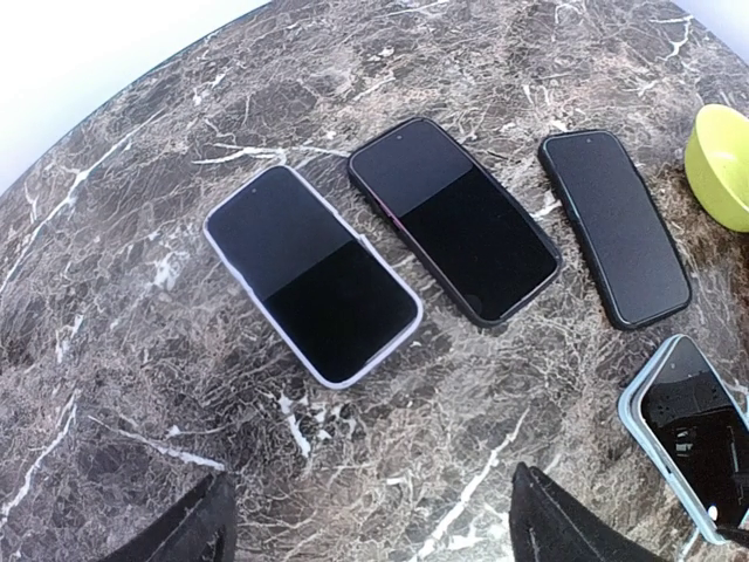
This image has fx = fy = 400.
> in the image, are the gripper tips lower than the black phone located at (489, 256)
Yes
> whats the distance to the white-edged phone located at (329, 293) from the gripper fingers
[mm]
Approximately 154 mm
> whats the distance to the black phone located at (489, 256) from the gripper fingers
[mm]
Approximately 177 mm
